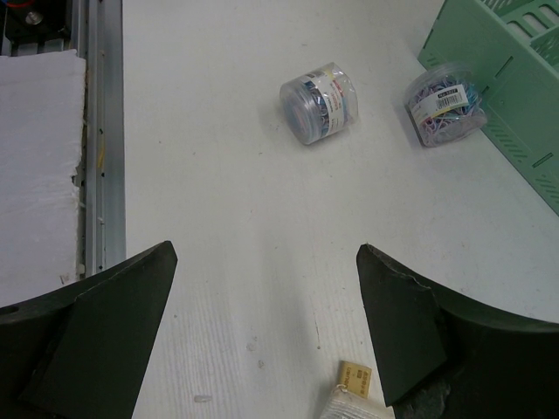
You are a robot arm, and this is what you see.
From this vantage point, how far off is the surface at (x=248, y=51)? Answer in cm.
38.0 centimeters
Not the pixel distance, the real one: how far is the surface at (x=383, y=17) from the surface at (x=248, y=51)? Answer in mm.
162 millimeters
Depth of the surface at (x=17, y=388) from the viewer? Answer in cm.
6.4 centimeters
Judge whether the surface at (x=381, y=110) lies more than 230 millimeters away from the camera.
yes
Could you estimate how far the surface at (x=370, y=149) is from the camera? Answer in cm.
33.5 centimeters
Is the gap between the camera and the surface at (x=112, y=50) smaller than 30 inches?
yes
